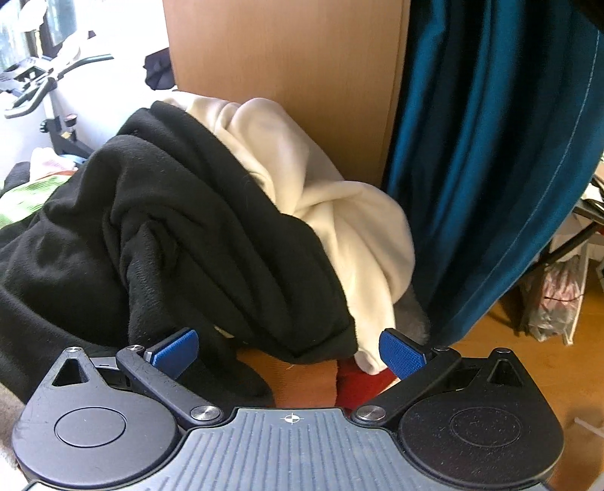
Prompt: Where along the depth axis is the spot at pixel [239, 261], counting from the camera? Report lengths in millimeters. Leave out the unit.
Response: 179

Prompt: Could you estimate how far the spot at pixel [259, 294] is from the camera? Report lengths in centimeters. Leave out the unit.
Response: 18.3

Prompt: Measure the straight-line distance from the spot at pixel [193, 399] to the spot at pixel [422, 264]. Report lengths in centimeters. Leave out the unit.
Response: 41.2

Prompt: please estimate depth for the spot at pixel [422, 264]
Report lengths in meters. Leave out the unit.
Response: 0.403

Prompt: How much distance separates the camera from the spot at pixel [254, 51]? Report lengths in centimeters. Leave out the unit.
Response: 28.5

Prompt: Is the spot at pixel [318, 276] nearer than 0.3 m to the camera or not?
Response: yes

